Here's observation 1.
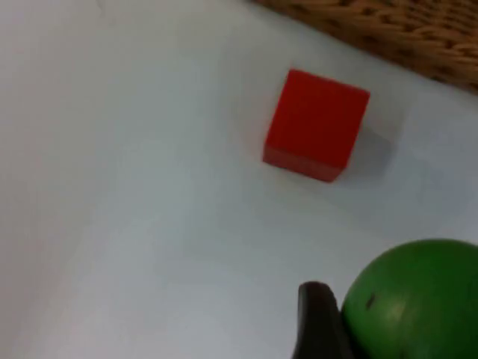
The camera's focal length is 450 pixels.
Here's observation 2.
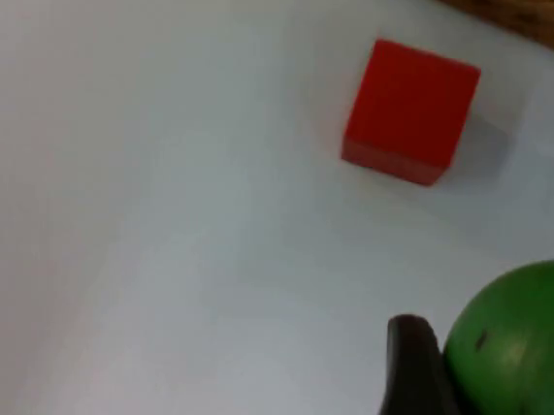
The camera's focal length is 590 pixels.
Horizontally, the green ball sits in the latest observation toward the right.
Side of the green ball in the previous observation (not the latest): right.
